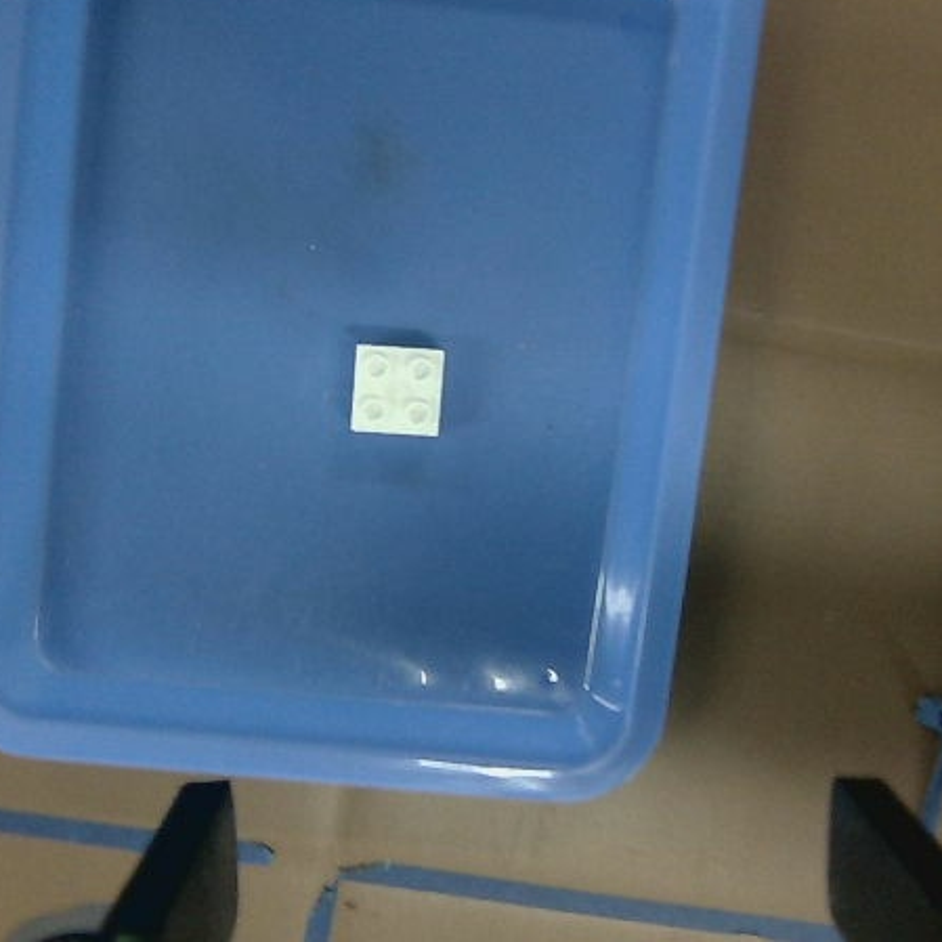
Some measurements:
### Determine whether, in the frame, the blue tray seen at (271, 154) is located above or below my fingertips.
Above

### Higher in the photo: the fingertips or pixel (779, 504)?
Pixel (779, 504)

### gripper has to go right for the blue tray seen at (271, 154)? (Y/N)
N

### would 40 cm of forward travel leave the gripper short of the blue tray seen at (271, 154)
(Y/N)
N

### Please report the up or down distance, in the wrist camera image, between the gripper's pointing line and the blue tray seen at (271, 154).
Up 14.5 cm

